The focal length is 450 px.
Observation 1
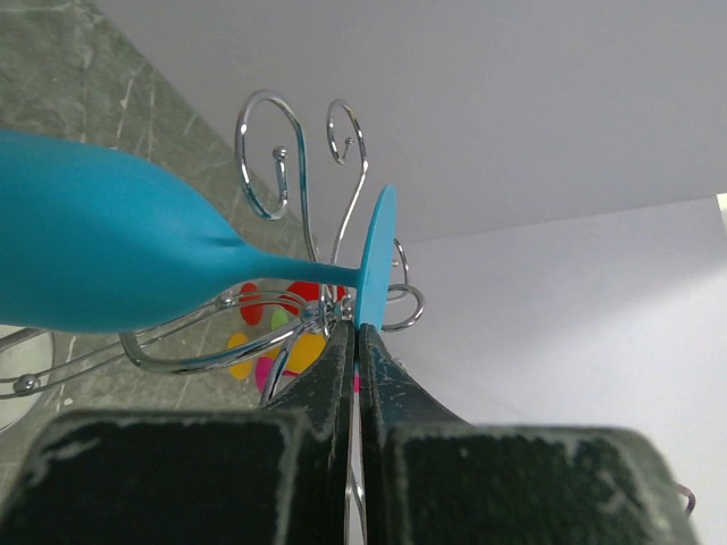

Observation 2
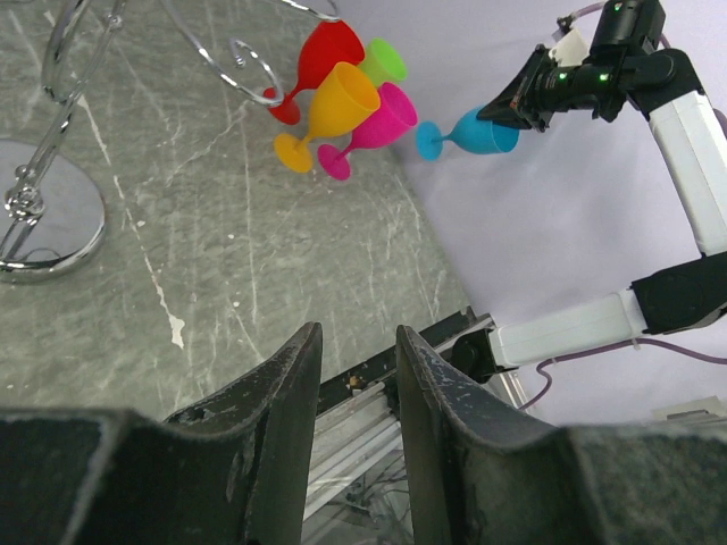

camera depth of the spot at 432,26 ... 90.1 cm.
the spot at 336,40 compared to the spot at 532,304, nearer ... The spot at 336,40.
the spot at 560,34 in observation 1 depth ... 55.0 cm.
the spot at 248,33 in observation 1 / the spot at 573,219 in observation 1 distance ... 75.8 cm.
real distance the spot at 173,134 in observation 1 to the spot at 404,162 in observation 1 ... 38.9 cm.
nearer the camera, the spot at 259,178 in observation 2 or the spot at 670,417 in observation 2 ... The spot at 259,178 in observation 2.
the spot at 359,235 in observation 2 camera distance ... 76.1 cm.
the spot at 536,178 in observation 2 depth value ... 83.2 cm.
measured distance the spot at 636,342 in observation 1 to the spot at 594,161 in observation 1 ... 36.4 cm.
